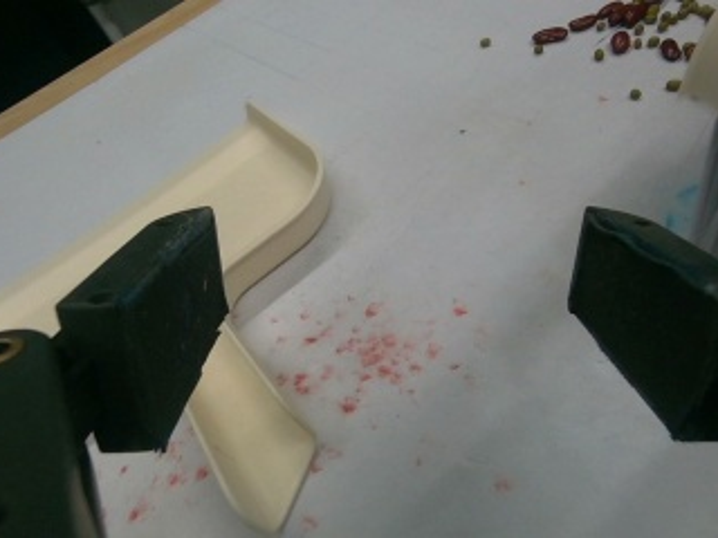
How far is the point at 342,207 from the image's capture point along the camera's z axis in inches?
8.57

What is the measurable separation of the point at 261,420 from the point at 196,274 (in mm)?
86

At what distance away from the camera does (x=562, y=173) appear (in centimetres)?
19.6

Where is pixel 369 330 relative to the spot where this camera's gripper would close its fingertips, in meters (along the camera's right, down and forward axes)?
(-0.004, 0.027, 0.070)

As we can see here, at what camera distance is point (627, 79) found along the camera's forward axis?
21.7 centimetres

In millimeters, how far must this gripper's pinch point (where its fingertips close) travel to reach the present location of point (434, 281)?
78

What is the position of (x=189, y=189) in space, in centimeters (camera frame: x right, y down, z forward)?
(-8.6, -4.1, 25.1)

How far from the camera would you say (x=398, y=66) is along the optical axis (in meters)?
0.272

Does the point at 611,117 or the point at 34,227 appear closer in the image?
the point at 611,117

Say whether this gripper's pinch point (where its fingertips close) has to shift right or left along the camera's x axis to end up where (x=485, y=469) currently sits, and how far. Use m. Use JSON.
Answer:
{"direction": "right", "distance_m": 0.029}

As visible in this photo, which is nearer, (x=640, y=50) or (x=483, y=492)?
(x=483, y=492)

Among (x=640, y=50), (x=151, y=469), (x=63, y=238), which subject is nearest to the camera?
(x=151, y=469)

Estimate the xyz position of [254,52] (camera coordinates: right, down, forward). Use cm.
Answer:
(-6.9, -14.4, 32.6)

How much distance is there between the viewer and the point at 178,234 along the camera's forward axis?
0.308 feet

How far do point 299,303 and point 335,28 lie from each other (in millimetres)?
212

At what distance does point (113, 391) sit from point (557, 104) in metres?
0.215

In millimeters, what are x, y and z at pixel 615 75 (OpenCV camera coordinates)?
(119, -90, 220)

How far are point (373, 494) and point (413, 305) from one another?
65mm

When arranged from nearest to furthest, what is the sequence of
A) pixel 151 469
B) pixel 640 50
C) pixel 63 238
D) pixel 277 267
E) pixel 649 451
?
pixel 649 451, pixel 151 469, pixel 277 267, pixel 640 50, pixel 63 238

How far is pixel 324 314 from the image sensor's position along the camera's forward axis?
18.6 centimetres

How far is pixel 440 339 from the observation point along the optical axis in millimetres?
168

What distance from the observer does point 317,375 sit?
0.565ft

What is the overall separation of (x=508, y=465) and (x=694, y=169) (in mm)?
133

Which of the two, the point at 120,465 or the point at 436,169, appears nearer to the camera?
the point at 120,465

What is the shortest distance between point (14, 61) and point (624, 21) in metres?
1.739

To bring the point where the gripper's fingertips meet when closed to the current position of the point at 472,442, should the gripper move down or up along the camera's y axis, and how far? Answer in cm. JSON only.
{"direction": "down", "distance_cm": 5.7}

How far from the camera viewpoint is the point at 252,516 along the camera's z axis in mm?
143
